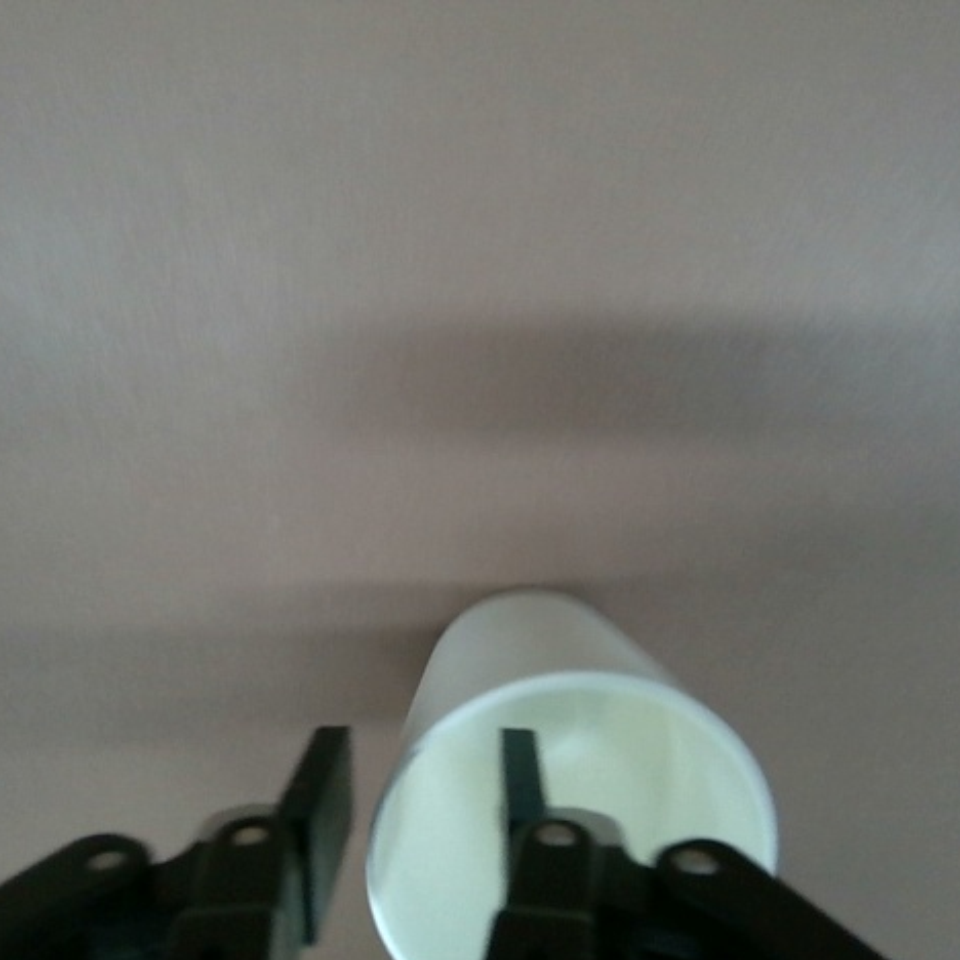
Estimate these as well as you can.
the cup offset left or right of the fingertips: Right: 5 cm.
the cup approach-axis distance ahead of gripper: 5 cm.
